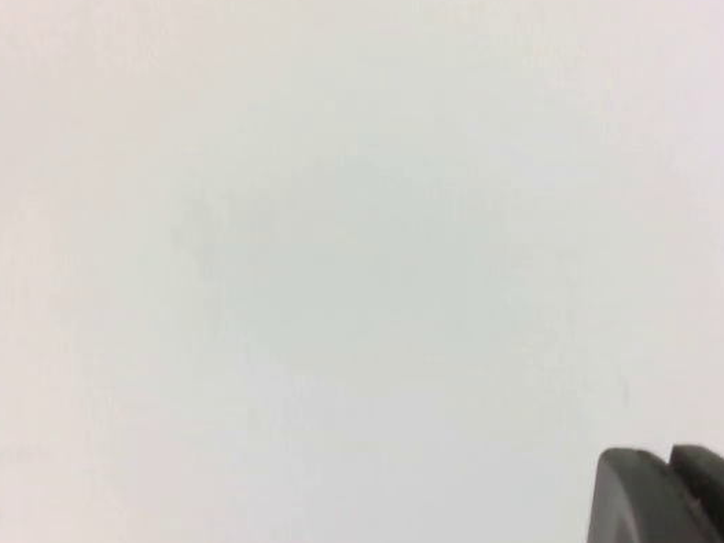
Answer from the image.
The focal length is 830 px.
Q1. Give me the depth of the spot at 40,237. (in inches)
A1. 14.9 inches.

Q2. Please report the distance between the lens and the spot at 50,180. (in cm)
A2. 37.9 centimeters.

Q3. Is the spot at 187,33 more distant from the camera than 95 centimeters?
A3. No.

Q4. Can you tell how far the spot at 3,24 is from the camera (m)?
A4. 0.384 meters.

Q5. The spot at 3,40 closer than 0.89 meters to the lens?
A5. Yes.

